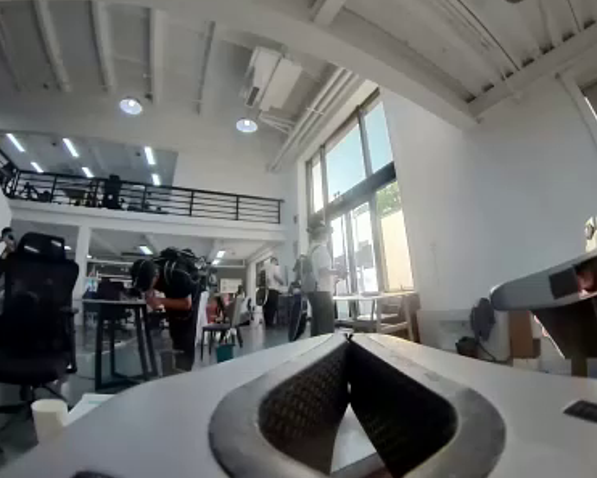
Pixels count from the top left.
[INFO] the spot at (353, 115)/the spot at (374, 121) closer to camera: the spot at (374, 121)
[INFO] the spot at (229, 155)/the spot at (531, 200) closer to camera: the spot at (531, 200)
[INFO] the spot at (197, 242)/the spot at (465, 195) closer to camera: the spot at (465, 195)
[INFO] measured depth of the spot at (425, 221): 2.7 m
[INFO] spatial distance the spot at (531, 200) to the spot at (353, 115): 4.2 m
